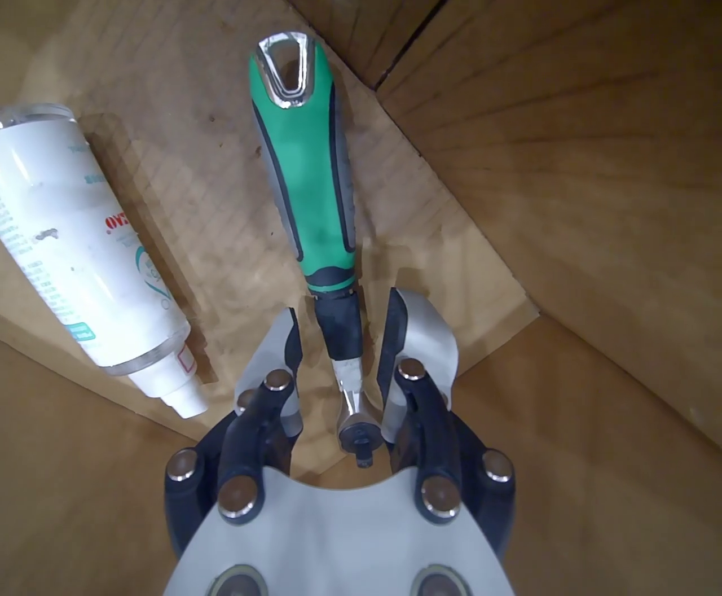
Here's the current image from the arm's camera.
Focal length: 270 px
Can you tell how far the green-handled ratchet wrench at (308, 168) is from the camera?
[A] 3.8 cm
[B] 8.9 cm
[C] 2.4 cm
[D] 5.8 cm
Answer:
B
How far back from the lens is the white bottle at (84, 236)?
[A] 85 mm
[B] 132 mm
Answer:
A
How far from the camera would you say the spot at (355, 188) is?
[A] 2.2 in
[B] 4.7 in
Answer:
B
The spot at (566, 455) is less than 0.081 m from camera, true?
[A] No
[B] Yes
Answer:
A
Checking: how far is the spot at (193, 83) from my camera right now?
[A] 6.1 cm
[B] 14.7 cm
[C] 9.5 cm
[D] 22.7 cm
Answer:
C
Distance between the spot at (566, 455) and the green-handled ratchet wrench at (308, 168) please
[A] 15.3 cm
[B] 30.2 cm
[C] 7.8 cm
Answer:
A
